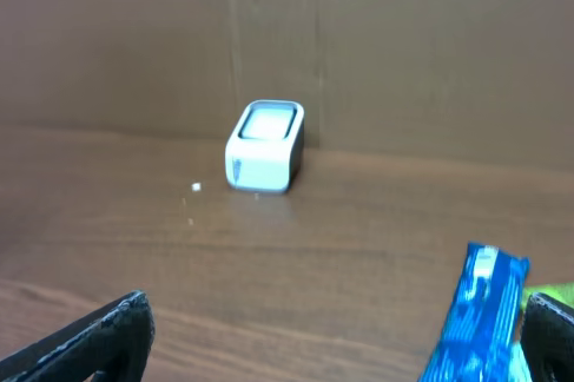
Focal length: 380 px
**Question:** Quick one: depth of the scanner?
**Answer:** I'd say 49.7 centimetres.

**Question:** The blue packet — how far ahead of the fingertips along the approach axis?
**Answer:** About 15.9 centimetres, forward only.

**Question:** What lateral correction lines the TCP up with the scanner?
**Answer:** I'd say 9.2 centimetres to the left.

**Question:** how far left-right is the blue packet relative to the hand
**Answer:** Roughly 11.3 centimetres to the right.

